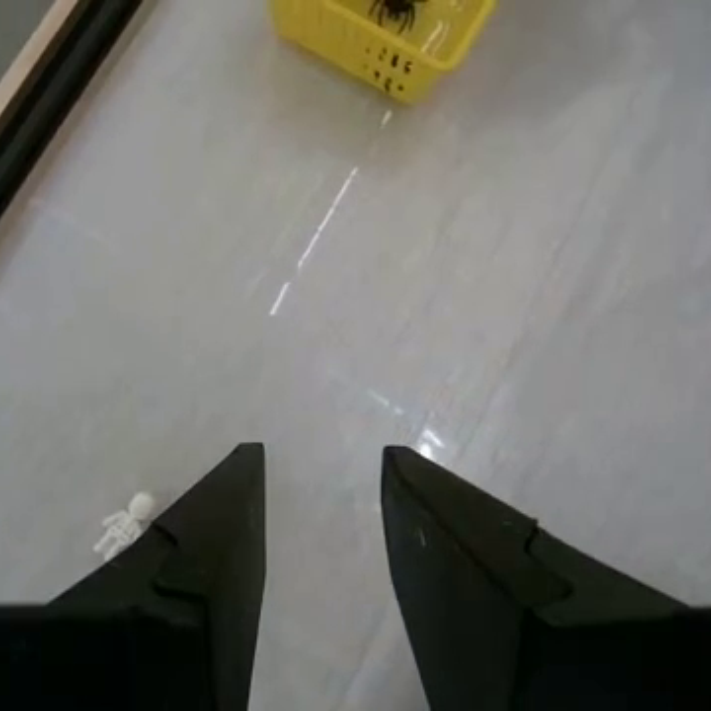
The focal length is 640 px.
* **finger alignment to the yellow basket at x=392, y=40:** right: 47mm, up: 96mm
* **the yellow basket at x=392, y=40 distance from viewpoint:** 300mm
